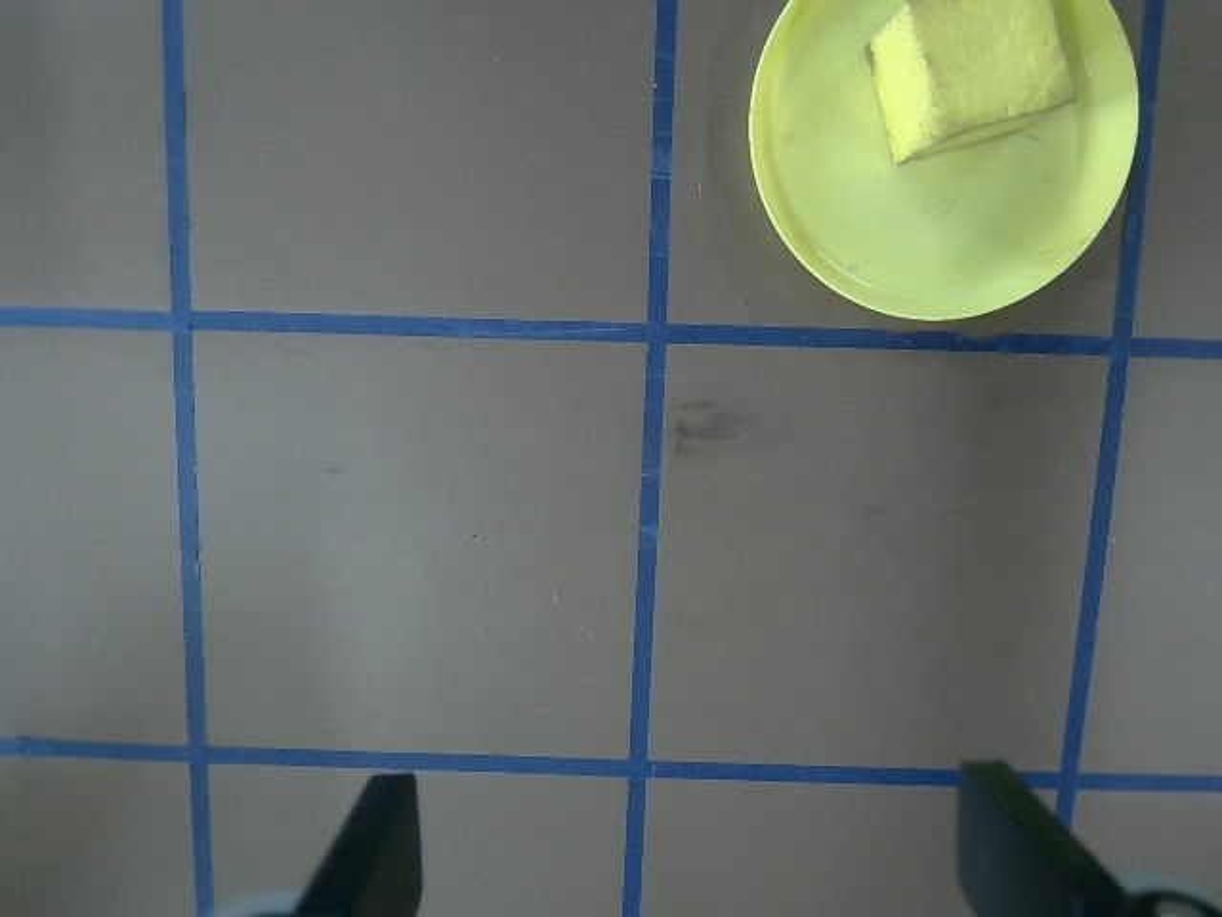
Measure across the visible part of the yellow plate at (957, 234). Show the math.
True size ≈ 18.0 cm
Edge pixels: (753, 160), (1131, 160)
Apparent size = 1131 − 753 = 378 px
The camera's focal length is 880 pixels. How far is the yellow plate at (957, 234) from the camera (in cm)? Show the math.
Depth = focal length × true size ÷ apparent size = 880 × 18.0 ÷ 378 = 41.9 cm
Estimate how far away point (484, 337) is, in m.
0.451
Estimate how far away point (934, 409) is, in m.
0.456
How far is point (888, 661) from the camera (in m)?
0.478
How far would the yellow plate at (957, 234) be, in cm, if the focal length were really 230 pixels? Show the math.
Depth = focal length × true size ÷ apparent size = 230 × 18.0 ÷ 378 = 11.0 cm
